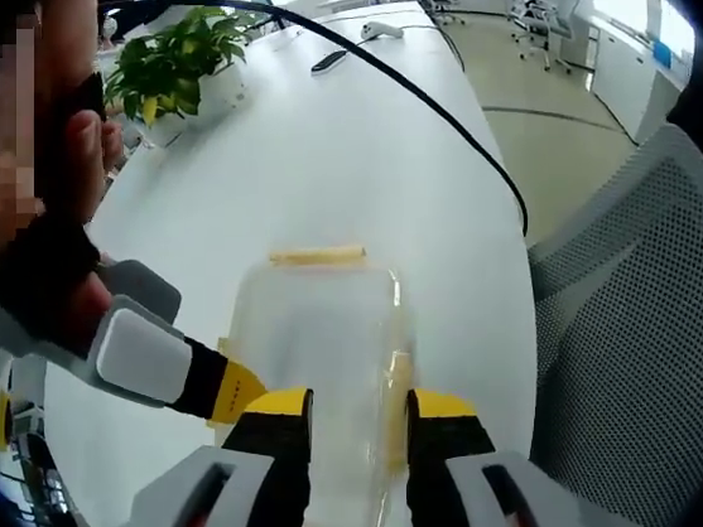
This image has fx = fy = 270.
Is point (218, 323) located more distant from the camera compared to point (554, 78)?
no

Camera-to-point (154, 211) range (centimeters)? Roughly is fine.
42 cm

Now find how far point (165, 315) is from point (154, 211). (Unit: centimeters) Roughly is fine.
40 cm

